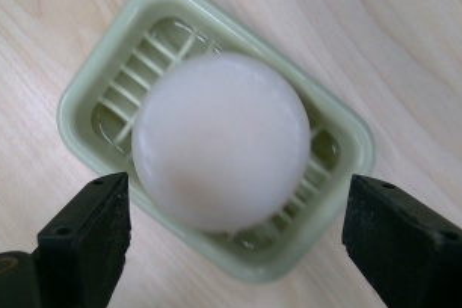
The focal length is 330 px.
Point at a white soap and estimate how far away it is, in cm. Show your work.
Position in the image: (222, 139)
Edges: (132, 142), (310, 142)
Size in the image = 310 − 132 = 178 px
Real size ≈ 6.2 cm
Depth = focal length × real size / size in the image = 330 × 6.2 / 178 = 11.5 cm
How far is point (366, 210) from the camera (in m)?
0.090
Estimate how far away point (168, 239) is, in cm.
17.0
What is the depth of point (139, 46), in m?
0.151
